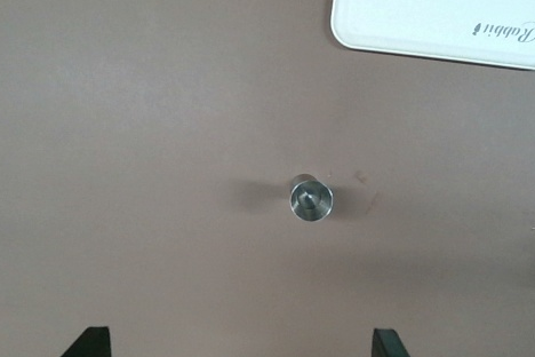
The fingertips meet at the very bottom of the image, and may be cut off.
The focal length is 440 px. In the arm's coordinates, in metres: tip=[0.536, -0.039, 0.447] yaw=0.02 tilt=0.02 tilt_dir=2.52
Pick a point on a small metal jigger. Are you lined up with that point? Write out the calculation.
Small metal jigger: at (311, 198)
Spot straight below the gripper: (267, 208)
Offset right in the image ~ 0.051 m
Offset up in the image ~ 0.024 m
Image right, in the arm's axes = (cos(yaw), sin(yaw)) = (cos(0.02), sin(0.02)) = (1.000, 0.020)
Image up, in the arm's axes = (-sin(yaw), cos(yaw)) = (-0.020, 1.000)
Move = offset right * image right + offset up * image up = 0.051 * (1.000, 0.020) + 0.024 * (-0.020, 1.000) = (0.051, 0.025) m
Target = tip + move = (0.536, -0.039) + (0.051, 0.025) = (0.587, -0.014) m
Length of the move = sqrt(0.051**2 + 0.025**2) = 0.057 m
Lined up (within 0.02 m)? 0.057 >= 0.02, so no
